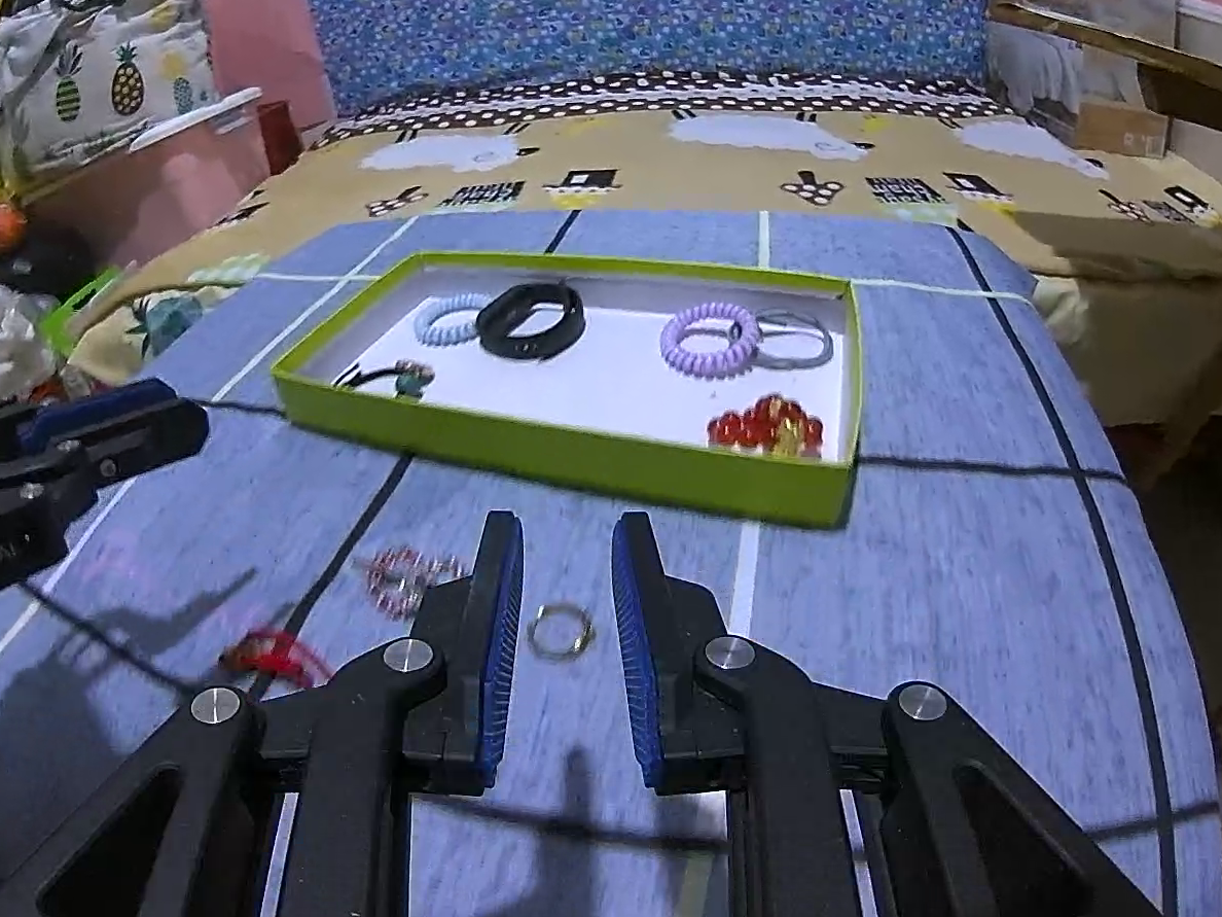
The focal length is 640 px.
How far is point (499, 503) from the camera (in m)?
0.258
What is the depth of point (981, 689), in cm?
15.3
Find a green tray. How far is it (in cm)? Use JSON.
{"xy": [781, 489], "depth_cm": 22.0}
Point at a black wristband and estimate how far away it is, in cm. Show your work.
Pixel: (517, 303)
Edges: (475, 321), (584, 321)
Size in pixels = 584 - 475 = 109 px
True size ≈ 6.1 cm
Depth = focal length · true size / size in pixels = 640 · 6.1 / 109 = 35.8 cm
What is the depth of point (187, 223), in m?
1.009
